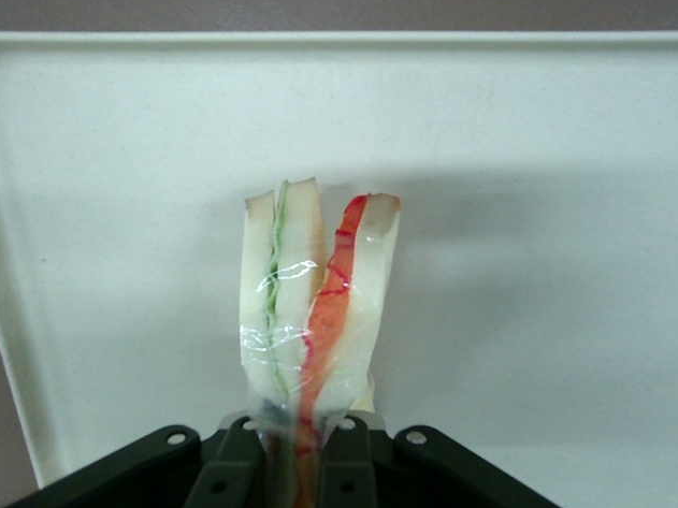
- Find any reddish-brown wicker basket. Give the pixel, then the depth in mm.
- I'd need a view that shows the reddish-brown wicker basket, and this one doesn't.
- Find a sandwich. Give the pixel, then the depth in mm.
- 312,307, 120 mm
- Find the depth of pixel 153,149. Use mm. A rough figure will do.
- Roughly 187 mm
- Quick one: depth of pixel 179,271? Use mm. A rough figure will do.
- Roughly 204 mm
